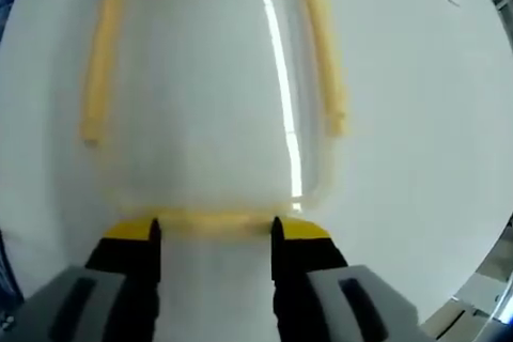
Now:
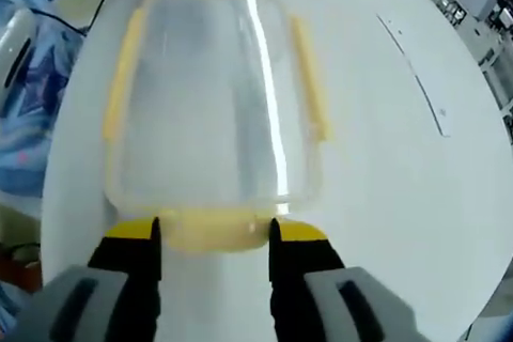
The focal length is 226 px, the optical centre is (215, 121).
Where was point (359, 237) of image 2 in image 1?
[374, 45]
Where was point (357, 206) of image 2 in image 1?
[363, 9]
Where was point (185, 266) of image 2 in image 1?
[134, 57]
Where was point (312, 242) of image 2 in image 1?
on the gripper
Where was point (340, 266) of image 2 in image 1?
on the gripper
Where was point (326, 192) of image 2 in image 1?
out of view
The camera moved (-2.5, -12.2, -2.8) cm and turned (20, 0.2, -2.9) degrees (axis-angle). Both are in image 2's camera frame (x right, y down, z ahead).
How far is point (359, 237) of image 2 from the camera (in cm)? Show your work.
Same point in image 1: (374, 45)
Lens distortion: too large to triangulate
Depth by eye ~ 17.4 cm
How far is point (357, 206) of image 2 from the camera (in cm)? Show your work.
Same point in image 1: (363, 9)
Lens distortion: too large to triangulate
Depth by eye ~ 19.0 cm
